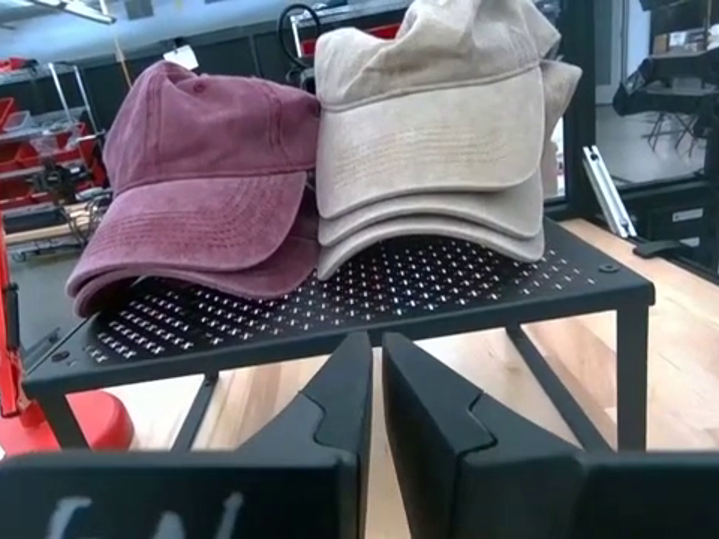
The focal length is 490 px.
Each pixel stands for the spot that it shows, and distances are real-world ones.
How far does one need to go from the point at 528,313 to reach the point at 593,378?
0.655 ft

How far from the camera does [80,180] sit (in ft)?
8.854

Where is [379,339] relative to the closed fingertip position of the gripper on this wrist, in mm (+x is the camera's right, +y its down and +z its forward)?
(5, 14, 128)

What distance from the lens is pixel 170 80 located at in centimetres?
30.7

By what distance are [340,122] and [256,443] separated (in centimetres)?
27.7

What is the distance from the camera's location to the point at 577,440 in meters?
0.334

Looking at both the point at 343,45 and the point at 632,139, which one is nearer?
the point at 343,45

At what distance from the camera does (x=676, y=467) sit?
36 mm

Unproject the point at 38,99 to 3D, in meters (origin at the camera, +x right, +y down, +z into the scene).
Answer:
(-3.182, -1.682, 4.612)

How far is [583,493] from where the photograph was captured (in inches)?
1.46

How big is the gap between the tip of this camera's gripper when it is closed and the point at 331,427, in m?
0.047

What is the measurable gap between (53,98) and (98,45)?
0.687m

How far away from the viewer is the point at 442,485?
0.068 meters

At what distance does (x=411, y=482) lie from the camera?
8.4cm

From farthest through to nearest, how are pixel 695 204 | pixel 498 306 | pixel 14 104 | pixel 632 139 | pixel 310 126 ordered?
pixel 14 104, pixel 632 139, pixel 695 204, pixel 310 126, pixel 498 306

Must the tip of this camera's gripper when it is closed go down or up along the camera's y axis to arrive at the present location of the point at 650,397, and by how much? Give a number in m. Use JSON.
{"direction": "down", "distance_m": 0.074}

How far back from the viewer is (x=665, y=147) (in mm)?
887

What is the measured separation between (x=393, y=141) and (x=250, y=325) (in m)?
0.129

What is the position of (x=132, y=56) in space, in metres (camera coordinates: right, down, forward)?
(-2.266, -2.126, 4.709)

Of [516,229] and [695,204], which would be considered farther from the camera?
[695,204]

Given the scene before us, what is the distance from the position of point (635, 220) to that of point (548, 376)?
483 millimetres

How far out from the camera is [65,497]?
0.113ft

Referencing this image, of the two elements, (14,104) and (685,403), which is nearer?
(685,403)

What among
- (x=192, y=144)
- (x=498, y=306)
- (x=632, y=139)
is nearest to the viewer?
(x=498, y=306)

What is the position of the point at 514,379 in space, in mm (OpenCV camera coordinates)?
(128, 92, 408)

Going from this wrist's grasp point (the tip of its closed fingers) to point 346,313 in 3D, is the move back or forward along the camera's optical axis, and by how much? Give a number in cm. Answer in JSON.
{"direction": "forward", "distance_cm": 14.6}

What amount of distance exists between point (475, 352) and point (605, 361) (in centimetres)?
10.7
